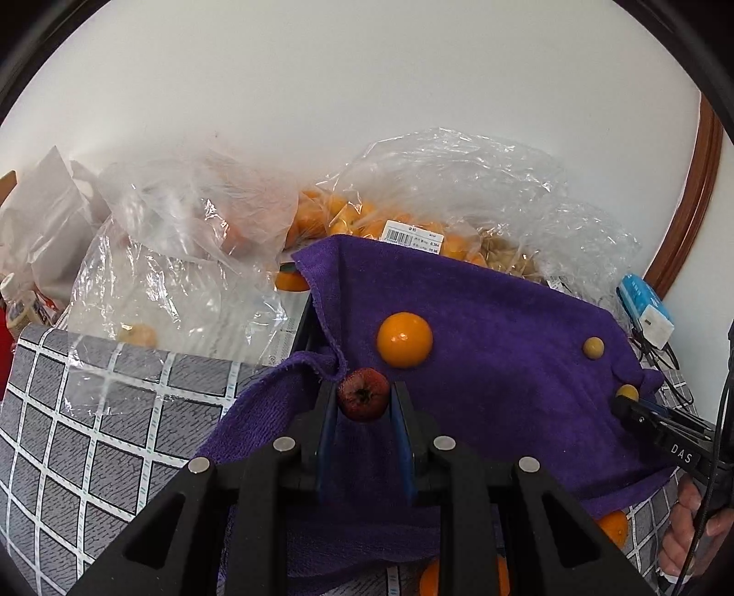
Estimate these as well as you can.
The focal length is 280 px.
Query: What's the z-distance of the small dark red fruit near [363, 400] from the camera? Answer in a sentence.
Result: The small dark red fruit near [363, 400] sits 4.1 in from the camera.
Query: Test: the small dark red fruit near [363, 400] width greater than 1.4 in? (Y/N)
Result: N.
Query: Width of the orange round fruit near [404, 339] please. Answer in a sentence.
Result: The width across the orange round fruit near [404, 339] works out to 1.3 in.
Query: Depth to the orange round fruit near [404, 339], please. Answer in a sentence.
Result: The camera's distance to the orange round fruit near [404, 339] comes out to 6.2 in.
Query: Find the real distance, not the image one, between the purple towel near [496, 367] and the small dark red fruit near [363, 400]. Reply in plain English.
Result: Straight-line distance, the purple towel near [496, 367] to the small dark red fruit near [363, 400]: 5.1 in.
